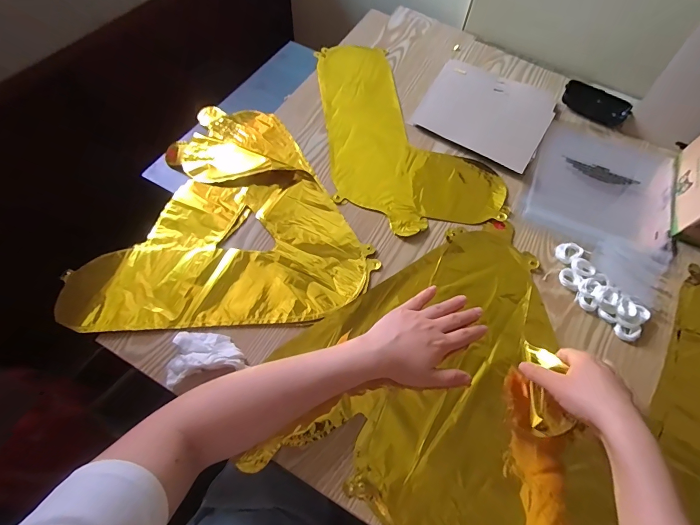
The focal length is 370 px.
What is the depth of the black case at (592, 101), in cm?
63.8
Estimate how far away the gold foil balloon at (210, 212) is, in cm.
51.5
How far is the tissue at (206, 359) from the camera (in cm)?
41.2
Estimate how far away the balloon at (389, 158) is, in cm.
60.7
